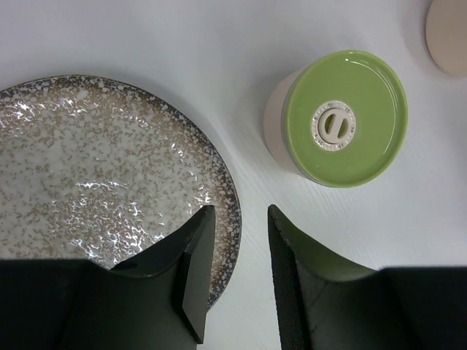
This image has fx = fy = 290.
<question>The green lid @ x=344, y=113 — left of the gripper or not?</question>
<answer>no</answer>
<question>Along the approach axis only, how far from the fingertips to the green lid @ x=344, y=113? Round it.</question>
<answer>Around 11 cm forward.</answer>
